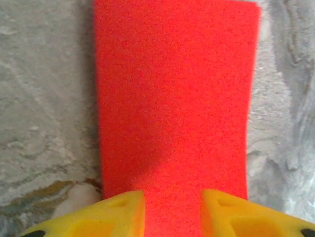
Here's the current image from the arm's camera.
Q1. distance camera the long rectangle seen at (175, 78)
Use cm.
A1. Approximately 9.8cm.

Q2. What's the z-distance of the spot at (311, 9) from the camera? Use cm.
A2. It's 17.5cm away.

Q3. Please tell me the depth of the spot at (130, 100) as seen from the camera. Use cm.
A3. Its depth is about 8.9cm.

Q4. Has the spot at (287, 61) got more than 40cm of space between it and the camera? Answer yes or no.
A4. No

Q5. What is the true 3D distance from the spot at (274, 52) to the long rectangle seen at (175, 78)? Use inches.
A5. Somewhere around 3.5in.

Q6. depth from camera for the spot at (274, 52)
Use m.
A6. About 0.154m from the camera.

